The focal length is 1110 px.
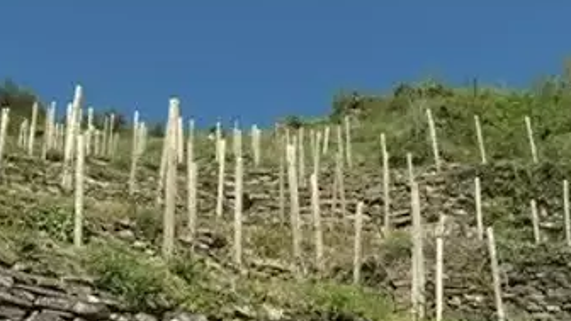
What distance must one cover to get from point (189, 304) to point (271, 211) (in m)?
7.99

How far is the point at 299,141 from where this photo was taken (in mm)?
22880

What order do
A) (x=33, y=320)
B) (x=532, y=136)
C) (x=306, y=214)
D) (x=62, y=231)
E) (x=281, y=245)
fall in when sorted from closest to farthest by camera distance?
(x=33, y=320)
(x=62, y=231)
(x=281, y=245)
(x=306, y=214)
(x=532, y=136)

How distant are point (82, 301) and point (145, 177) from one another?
9130 mm

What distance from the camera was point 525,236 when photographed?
67.6ft

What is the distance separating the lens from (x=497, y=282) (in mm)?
16143

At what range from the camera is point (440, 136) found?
26961 mm

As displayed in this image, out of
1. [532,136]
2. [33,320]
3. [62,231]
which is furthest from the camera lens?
[532,136]

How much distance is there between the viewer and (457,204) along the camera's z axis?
71.5ft

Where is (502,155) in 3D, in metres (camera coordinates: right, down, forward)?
(4.93, -0.12, 25.45)

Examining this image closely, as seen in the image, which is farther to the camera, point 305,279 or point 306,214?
point 306,214

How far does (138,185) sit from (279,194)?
2.64 metres

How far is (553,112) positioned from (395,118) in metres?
4.13

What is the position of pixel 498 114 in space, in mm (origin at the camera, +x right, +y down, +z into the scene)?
(5556, -1197, 29106)

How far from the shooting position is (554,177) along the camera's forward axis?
22261 millimetres

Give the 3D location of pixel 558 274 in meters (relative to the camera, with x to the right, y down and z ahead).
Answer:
(4.42, 1.85, 18.14)

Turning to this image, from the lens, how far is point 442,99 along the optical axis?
3065 cm

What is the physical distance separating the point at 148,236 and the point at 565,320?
6866mm

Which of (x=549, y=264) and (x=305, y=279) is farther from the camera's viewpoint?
(x=549, y=264)

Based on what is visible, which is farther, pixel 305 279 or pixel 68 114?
pixel 68 114

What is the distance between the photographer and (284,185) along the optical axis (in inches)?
808

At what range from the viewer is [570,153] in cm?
2596

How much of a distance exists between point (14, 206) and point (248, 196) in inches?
302
